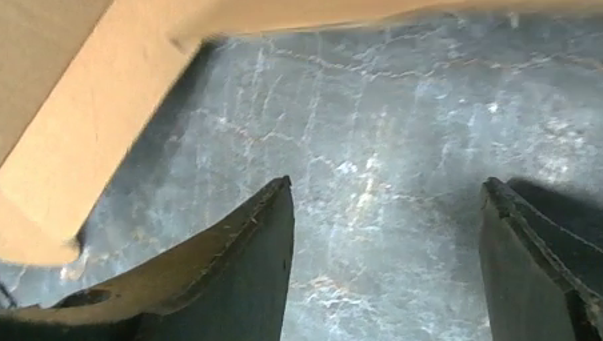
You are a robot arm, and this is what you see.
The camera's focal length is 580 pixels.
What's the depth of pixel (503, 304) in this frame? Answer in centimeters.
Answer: 11.4 cm
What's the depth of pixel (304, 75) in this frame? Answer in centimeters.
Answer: 20.1 cm
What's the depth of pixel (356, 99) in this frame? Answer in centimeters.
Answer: 18.3 cm
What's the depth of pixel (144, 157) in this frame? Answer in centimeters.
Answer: 27.7 cm
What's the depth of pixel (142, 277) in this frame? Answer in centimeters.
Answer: 9.0 cm
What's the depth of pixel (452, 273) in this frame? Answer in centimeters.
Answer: 15.7 cm
